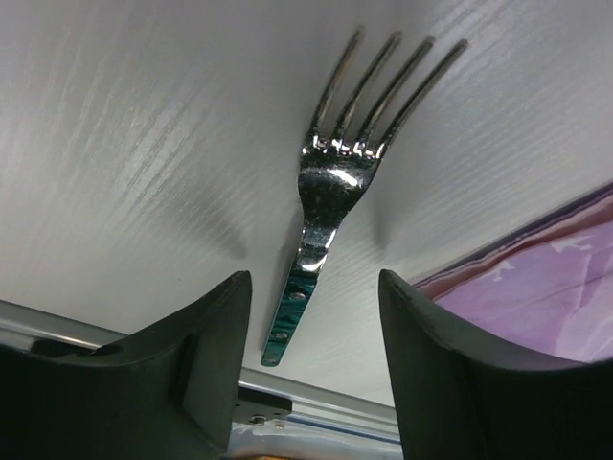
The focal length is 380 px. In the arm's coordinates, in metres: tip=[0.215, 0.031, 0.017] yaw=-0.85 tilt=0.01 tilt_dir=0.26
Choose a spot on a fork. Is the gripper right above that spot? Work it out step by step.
Fork: at (339, 165)
Spot straight below the gripper: (313, 278)
Gap right in the picture ≈ 0.008 m
Gap up in the picture ≈ 0.057 m
Picture right, in the arm's axes = (cos(yaw), sin(yaw)) = (cos(-0.85), sin(-0.85)) = (0.660, -0.751)
Picture up, in the arm's axes = (-sin(yaw), cos(yaw)) = (0.751, 0.660)
Move = gap right * picture right + gap up * picture up = 0.008 * (0.660, -0.751) + 0.057 * (0.751, 0.660) = (0.048, 0.032) m
Goal = tip + move = (0.215, 0.031) + (0.048, 0.032) = (0.263, 0.063) m
Length of the move = sqrt(0.048^2 + 0.032^2) = 0.058 m
Lined up (within 0.02 m)? 0.058 >= 0.02, so no
